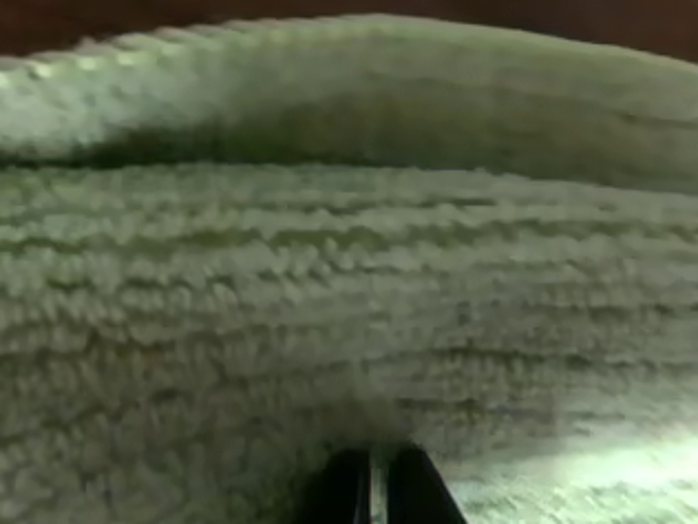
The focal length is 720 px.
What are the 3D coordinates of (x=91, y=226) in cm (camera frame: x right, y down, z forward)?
(-2.6, -0.4, 7.2)

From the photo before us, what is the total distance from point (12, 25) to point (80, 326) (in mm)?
32

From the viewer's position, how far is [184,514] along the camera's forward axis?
8.3cm

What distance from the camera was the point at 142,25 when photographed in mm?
78

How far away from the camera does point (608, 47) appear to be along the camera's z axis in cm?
8.8

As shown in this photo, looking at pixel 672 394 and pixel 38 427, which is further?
pixel 672 394

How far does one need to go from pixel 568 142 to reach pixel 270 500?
5.6cm

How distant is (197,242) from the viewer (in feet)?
0.244

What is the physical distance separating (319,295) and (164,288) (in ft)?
0.054

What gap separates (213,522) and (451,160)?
0.051 metres

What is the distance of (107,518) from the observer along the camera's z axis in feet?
0.260

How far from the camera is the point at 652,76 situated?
0.089m

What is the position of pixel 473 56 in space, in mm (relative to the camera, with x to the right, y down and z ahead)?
(14, -23, 80)

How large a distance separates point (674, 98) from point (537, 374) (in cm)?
4.0

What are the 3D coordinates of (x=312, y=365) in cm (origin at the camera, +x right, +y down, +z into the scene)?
(-0.4, 1.2, 8.2)

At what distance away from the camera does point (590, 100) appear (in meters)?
0.085

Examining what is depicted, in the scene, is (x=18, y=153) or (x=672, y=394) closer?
(x=18, y=153)

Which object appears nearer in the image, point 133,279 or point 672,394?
point 133,279

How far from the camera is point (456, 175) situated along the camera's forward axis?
8.6 cm

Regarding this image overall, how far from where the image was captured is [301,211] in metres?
0.077

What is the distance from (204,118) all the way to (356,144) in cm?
1.8
